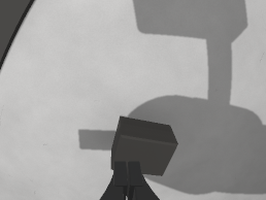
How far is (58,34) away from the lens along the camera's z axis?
0.359ft

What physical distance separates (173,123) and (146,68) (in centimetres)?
4.7

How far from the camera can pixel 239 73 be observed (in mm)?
130

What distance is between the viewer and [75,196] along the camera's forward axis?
0.566 feet

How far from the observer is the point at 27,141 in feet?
0.462

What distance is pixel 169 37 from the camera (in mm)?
116

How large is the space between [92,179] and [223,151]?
0.123m

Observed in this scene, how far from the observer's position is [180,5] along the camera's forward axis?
10.8 centimetres

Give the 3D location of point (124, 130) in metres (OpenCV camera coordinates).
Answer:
(-0.005, 0.019, 0.120)

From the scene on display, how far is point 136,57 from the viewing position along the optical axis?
120 millimetres

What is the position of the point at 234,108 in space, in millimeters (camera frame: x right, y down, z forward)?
(82, 6, 142)

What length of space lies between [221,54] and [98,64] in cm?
8.5

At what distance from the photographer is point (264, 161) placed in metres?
0.175

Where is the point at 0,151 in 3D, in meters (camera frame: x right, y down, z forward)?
(-0.121, 0.047, 0.144)

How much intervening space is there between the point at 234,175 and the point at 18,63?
0.739 feet

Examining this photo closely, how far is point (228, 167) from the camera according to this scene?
0.171 metres
